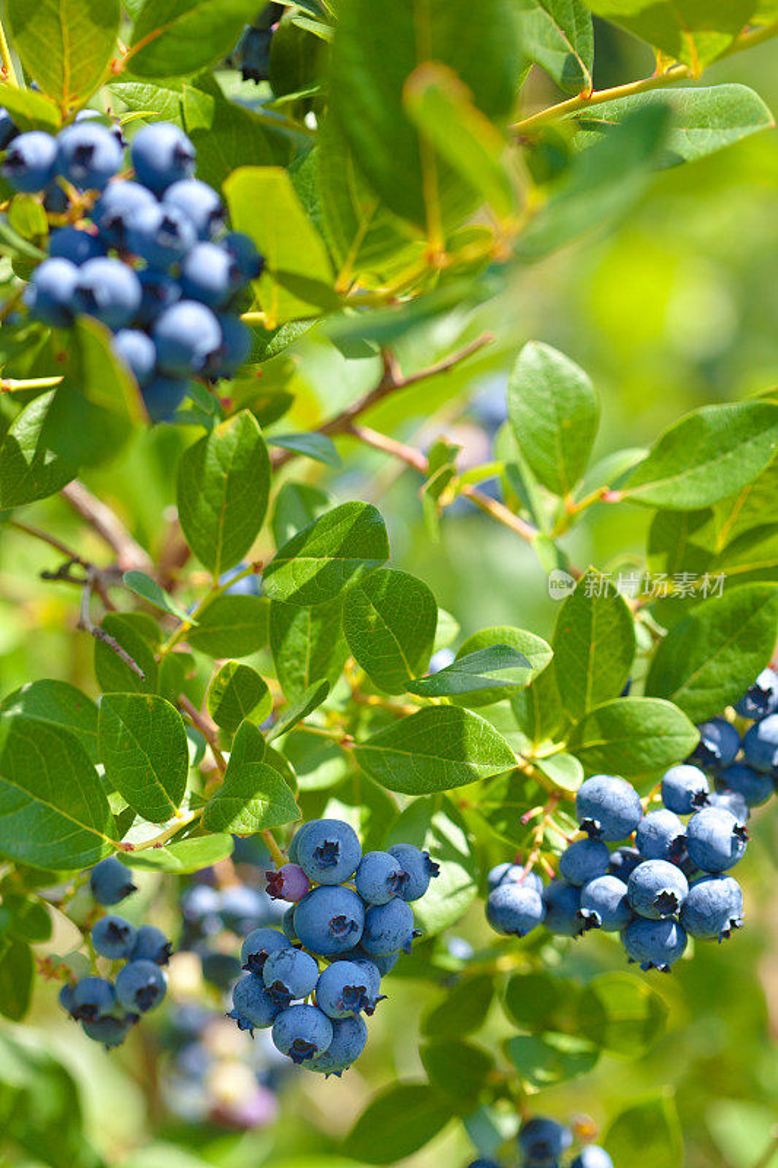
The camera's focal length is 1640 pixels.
<question>Report the depth value at the green leaf seen at 689,118. Say it as you would aloud.</question>
<answer>Thirty-six centimetres.</answer>
<question>the blueberry seen at 713,907 broader than 3 centimetres</question>
<answer>No.</answer>
